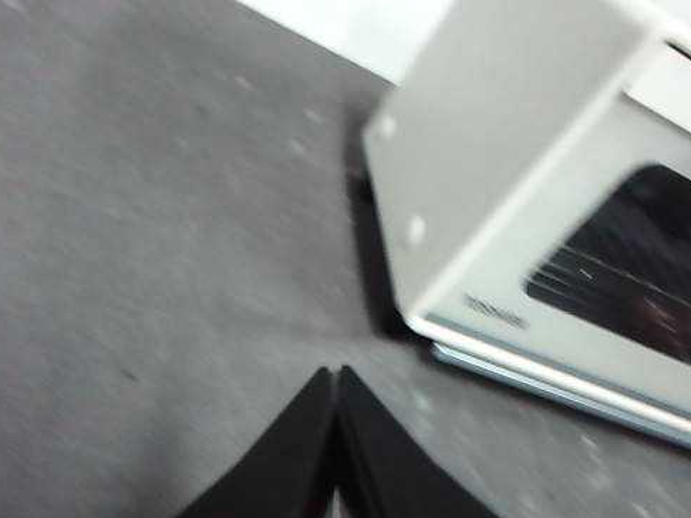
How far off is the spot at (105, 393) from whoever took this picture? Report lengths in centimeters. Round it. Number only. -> 24
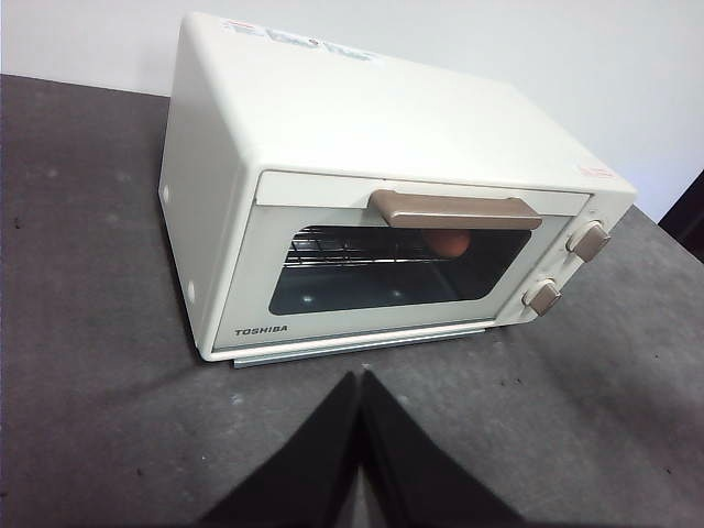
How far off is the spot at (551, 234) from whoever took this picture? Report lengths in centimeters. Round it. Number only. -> 44
